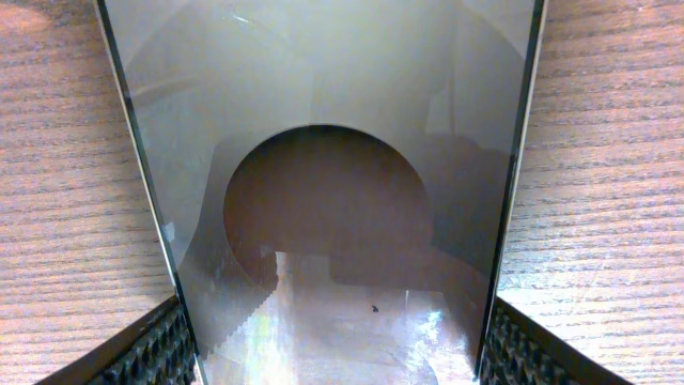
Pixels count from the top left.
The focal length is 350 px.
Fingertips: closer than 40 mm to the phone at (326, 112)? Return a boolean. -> false
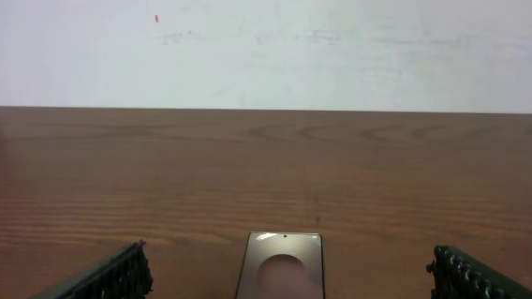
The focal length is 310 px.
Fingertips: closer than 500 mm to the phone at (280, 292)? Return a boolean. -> true
